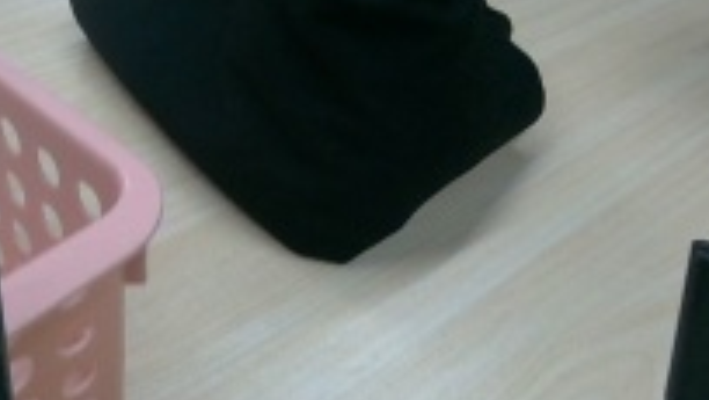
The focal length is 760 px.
### What's the camera's distance to the cloth at column 324, row 64? Use millimeters.
226mm

### What's the z-distance of the basket at column 64, row 151 from the camera? Use millimeters.
154mm

### distance from camera to the point at column 547, row 353? Use millimeters.
237mm

### what is distance of the point at column 561, row 85 to the camera
Use millimeters.
366mm

### which is deeper the point at column 130, row 394 or the point at column 432, row 161
The point at column 432, row 161

### Find the real distance, not the image one, between the point at column 561, row 85 and the basket at column 64, row 151. Use millimeters.
267mm

### the depth at the point at column 363, row 387? Use millimeters.
215mm

